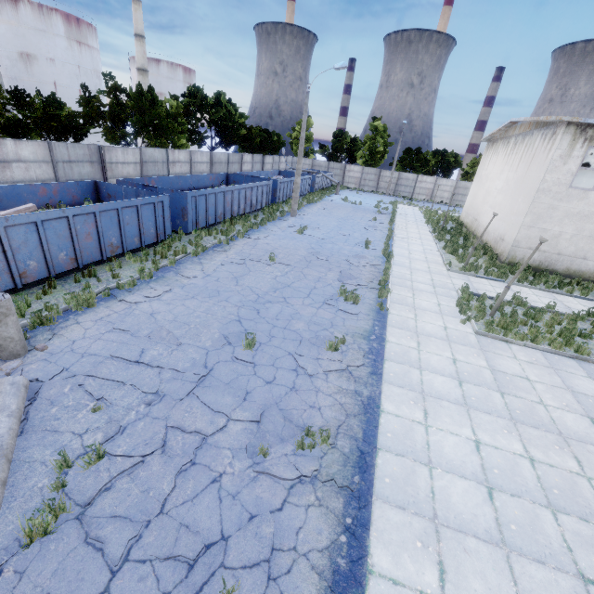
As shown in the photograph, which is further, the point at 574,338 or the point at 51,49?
the point at 51,49

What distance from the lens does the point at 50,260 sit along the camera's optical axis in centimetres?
959

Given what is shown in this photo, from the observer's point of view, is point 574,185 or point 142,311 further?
point 574,185

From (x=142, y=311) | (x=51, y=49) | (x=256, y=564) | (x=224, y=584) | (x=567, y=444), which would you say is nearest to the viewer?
(x=224, y=584)

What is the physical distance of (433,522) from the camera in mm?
4684

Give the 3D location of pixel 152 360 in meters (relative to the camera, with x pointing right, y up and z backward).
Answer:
(-3.43, -1.51, -7.07)

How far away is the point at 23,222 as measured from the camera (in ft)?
28.2

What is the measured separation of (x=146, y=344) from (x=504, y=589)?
8.07m

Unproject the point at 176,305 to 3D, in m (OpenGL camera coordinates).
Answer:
(-3.87, -0.28, -9.56)

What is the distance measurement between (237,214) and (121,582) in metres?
19.7

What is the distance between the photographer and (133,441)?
5215 millimetres

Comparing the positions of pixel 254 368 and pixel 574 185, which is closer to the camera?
pixel 254 368

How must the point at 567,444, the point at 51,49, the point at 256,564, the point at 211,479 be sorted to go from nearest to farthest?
the point at 256,564 → the point at 211,479 → the point at 567,444 → the point at 51,49

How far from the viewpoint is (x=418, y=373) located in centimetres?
800

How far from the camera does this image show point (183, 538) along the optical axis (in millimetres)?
4055

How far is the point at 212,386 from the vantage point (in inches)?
260

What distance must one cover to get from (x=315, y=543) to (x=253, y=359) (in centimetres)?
415

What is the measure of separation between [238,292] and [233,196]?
11.1m

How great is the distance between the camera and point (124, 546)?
3916 millimetres

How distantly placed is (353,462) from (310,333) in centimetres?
420

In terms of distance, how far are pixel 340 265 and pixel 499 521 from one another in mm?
11454

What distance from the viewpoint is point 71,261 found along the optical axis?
1028cm

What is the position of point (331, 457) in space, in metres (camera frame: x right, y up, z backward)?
(0.64, -2.95, -5.48)
